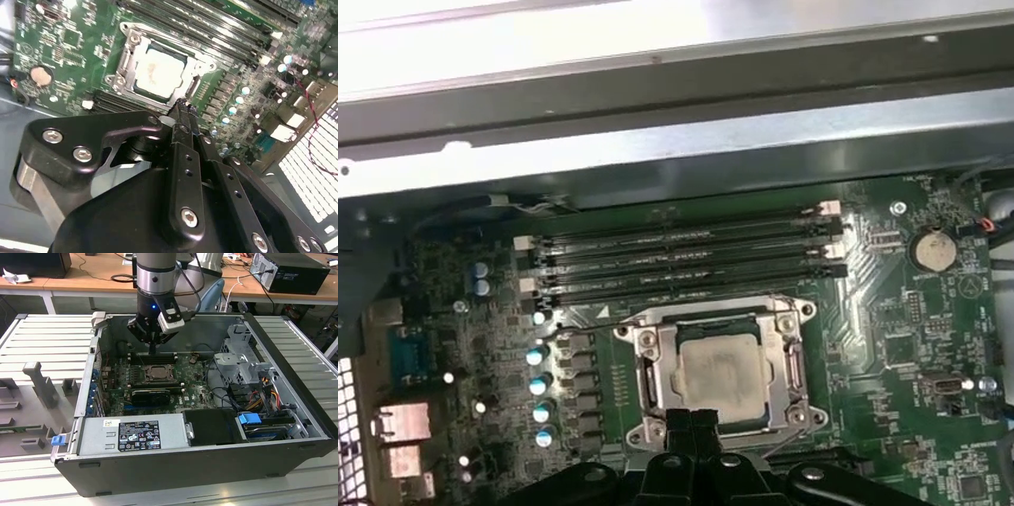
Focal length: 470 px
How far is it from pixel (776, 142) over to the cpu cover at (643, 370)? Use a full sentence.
The distance of pixel (776, 142) from the cpu cover at (643, 370) is about 170 millimeters.
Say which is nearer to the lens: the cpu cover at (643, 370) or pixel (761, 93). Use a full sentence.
Depth-wise, of the cpu cover at (643, 370) and pixel (761, 93), the nearer is pixel (761, 93).
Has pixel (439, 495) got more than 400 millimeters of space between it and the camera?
nope
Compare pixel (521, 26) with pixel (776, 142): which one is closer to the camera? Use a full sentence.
Depth-wise, of pixel (521, 26) and pixel (776, 142), the nearer is pixel (776, 142).
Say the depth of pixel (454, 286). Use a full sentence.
Relative to the camera, pixel (454, 286) sits at a depth of 239 millimeters.
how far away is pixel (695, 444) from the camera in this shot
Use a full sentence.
Looking through the camera, pixel (695, 444) is about 135 millimeters away.
